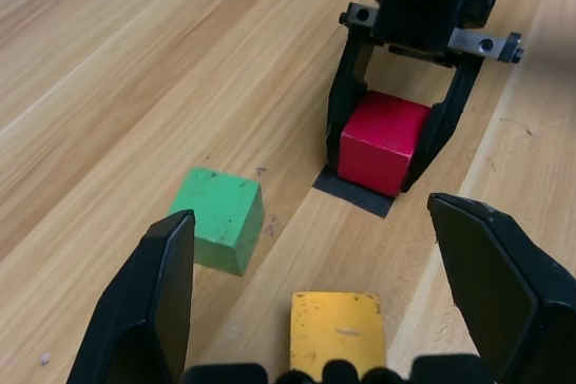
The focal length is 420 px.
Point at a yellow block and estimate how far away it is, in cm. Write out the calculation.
Position in the image: (337, 332)
Endpoints: (289, 336), (384, 336)
Span in the image = 384 - 289 = 95 px
Actual span ≈ 4.1 cm
Depth = focal length · actual span / span in the image = 420 · 4.1 / 95 = 18.1 cm
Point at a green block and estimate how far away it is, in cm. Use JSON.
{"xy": [218, 221], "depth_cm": 21.1}
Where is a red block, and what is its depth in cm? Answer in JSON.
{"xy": [380, 142], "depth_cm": 23.3}
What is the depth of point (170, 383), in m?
0.084
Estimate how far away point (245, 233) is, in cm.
21.8
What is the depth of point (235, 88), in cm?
31.9
